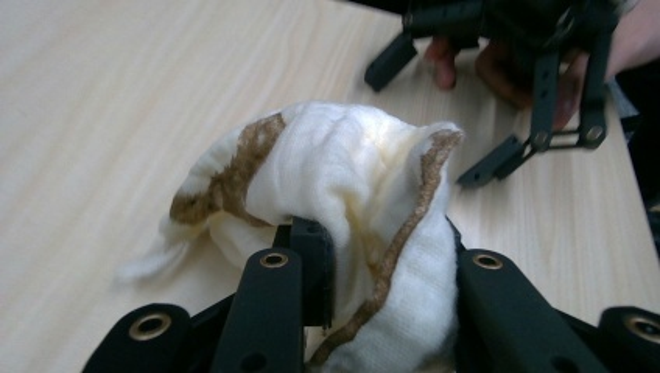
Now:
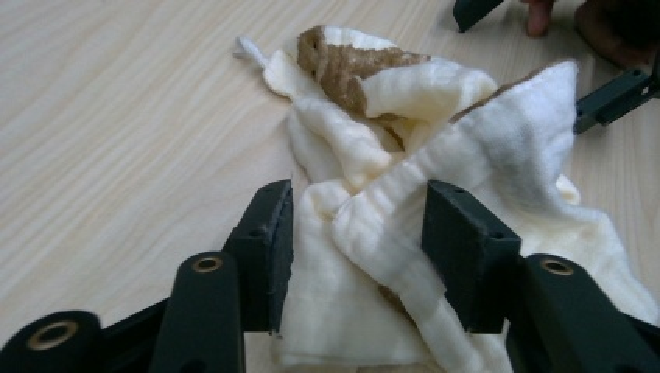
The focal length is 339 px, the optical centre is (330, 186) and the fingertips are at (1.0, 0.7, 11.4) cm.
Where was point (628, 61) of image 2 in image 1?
[522, 102]
